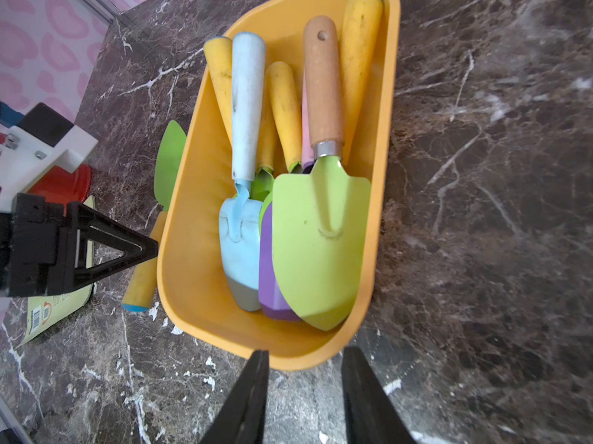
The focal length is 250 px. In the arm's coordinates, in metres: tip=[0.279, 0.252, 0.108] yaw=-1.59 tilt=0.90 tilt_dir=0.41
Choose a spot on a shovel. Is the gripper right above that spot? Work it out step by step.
Shovel: pixel (321, 202)
Spot straight below the gripper: (329, 354)
Gap right in the image ≈ -0.005 m
Gap up in the image ≈ 0.078 m
Image right, in the arm's axes = (cos(yaw), sin(yaw)) = (cos(-1.59), sin(-1.59)) = (-0.019, -1.000)
Image up, in the arm's axes = (-sin(yaw), cos(yaw)) = (1.000, -0.019)
Move = gap right * image right + gap up * image up = -0.005 * (-0.019, -1.000) + 0.078 * (1.000, -0.019) = (0.078, 0.004) m
New position = tip + move = (0.279, 0.252) + (0.078, 0.004) = (0.357, 0.256) m
Length of the move = sqrt(0.078^2 + 0.004^2) = 0.078 m
Lined up (within 0.02 m)? 0.078 >= 0.02, so no
